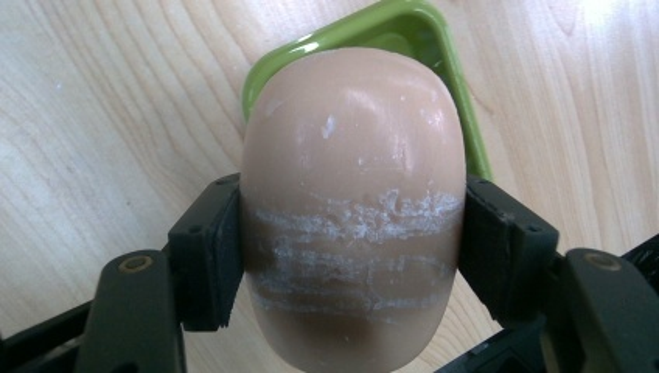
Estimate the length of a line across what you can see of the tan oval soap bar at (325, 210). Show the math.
True size ~ 5.1 cm
Edge pixels: (241, 210), (462, 210)
Size in pixels = 462 - 241 = 221 px
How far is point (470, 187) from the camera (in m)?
0.087
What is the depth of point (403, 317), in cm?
7.8
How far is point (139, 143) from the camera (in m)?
0.158
